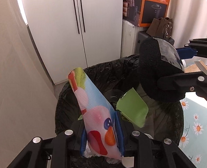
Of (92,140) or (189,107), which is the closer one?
(92,140)

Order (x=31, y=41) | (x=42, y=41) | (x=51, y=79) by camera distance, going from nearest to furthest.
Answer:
(x=31, y=41)
(x=42, y=41)
(x=51, y=79)

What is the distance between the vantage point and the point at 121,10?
984 millimetres

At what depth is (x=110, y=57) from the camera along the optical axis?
1427mm

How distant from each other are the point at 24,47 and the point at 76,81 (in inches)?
30.23

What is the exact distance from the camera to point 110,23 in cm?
106.4

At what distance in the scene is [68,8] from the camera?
2.510 feet

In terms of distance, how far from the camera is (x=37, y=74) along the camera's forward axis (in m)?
0.727

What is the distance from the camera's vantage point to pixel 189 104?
0.347 metres

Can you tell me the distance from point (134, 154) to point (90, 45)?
4.021 ft

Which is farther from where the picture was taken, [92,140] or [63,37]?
[63,37]

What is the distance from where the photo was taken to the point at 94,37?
3.689ft

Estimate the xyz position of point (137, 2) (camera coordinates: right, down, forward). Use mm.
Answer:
(329, -777, 771)

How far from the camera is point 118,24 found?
1.101m

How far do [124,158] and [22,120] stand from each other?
44.2 centimetres

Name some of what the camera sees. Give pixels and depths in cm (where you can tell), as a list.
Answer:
- white wardrobe [74, 16]: 85.3 cm
- black bag [67, 105]: 20.8 cm
- colourful printed wrapper [91, 108]: 7.5 cm
- green wrapper [133, 107]
- dark cup lid [112, 94]: 28.8 cm
- orange box [151, 2]: 73.4 cm

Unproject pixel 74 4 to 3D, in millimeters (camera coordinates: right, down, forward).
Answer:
(-260, -735, 760)

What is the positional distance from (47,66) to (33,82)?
55.1cm
